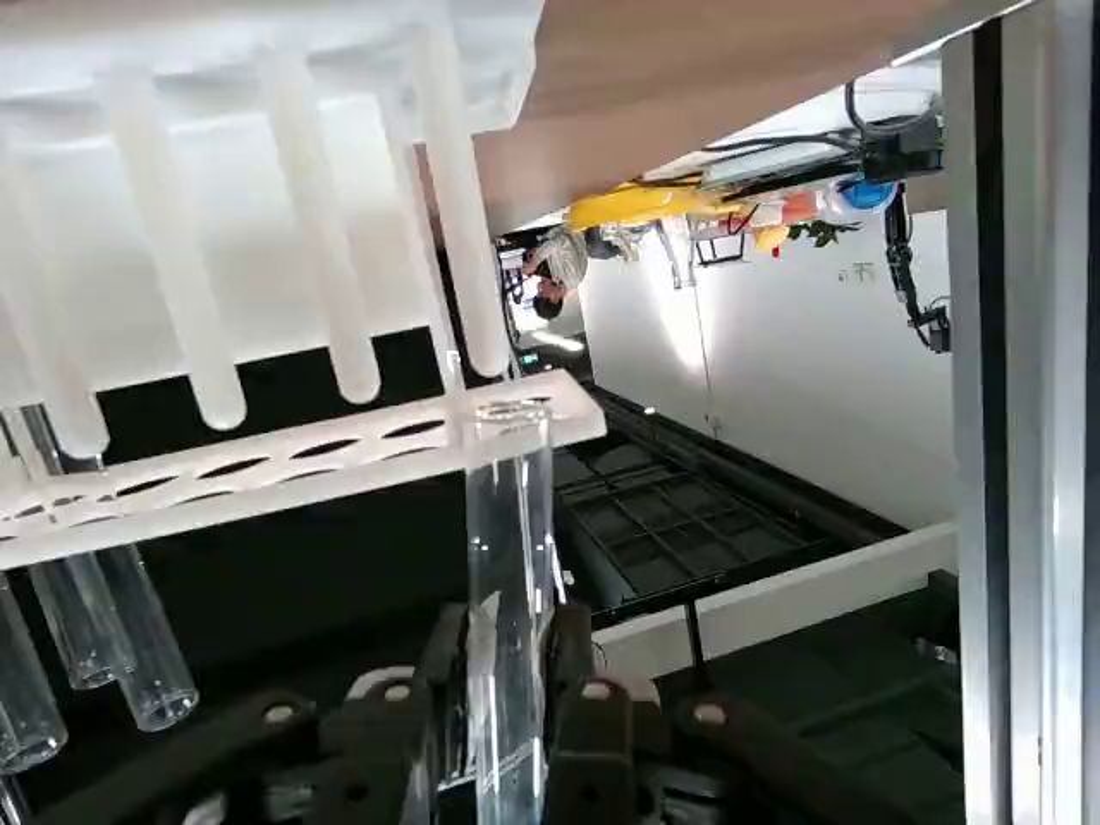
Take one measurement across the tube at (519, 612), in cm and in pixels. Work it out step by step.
Physical size ≈ 1.7 cm
Edge pixels: (469, 613), (550, 612)
Apparent size = sqrt((550 - 469)^2 + (613 - 612)^2) = 81 px
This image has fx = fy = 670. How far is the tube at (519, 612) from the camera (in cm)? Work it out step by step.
Distance = focal length * physical size / apparent size = 670 * 1.7 / 81 = 14.1 cm
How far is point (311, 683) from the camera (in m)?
1.414
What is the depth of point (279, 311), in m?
0.178
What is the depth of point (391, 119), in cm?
16.2
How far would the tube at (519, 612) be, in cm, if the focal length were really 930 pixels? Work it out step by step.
Distance = focal length * physical size / apparent size = 930 * 1.7 / 81 = 19.5 cm
